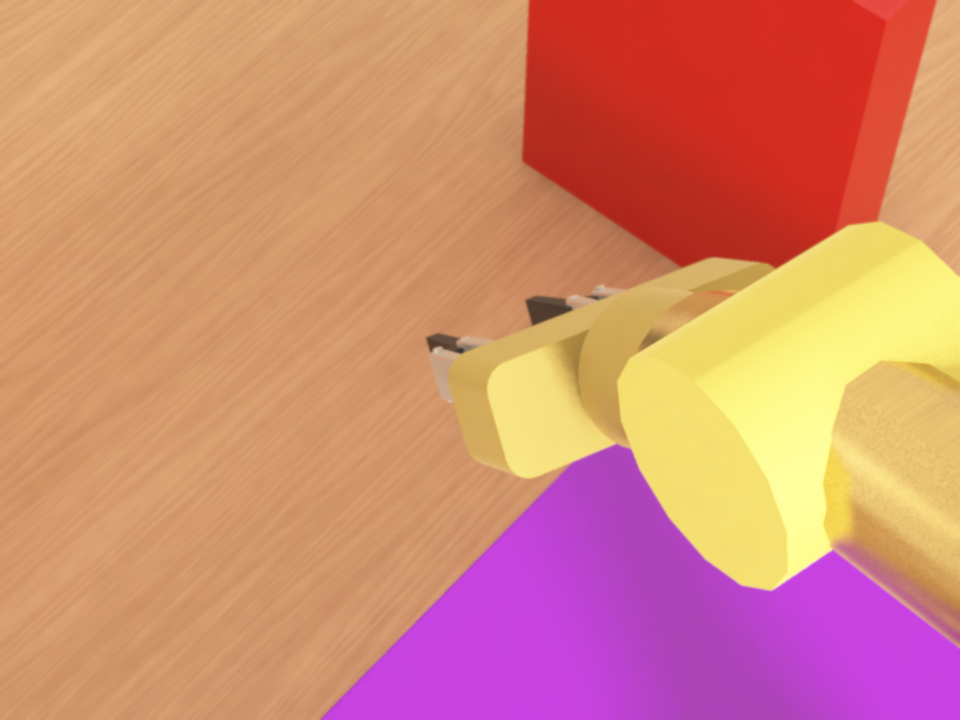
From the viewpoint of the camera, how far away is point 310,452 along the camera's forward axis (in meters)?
2.202

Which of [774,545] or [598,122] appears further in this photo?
[598,122]

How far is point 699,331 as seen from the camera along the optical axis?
749 millimetres

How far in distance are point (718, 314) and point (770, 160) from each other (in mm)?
1366

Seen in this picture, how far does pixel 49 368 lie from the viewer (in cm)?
225.8

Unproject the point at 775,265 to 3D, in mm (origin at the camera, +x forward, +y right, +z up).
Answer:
(2211, 311, 100)

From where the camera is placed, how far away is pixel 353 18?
2.550 metres

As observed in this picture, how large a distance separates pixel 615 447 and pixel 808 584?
6.41 inches

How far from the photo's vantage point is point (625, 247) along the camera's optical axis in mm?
2358

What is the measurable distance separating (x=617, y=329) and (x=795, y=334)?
0.128m

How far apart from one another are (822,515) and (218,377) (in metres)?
1.576

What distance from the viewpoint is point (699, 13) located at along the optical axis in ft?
6.639

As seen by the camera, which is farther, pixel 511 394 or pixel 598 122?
pixel 598 122

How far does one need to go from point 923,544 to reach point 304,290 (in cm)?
166.7

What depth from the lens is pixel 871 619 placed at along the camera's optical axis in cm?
137.5

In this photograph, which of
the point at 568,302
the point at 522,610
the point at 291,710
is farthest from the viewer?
the point at 291,710

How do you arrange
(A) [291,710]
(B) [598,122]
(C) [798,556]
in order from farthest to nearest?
(B) [598,122]
(A) [291,710]
(C) [798,556]

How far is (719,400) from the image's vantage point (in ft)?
2.365

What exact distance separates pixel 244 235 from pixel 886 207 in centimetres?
73.0

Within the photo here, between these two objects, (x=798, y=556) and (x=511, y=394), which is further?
(x=511, y=394)

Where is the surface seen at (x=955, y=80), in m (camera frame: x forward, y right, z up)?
(2.504, 0.567, 0.333)

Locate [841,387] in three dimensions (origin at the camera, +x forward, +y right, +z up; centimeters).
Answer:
(72.9, 12.5, -1.0)

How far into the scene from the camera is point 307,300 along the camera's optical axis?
231.2 cm
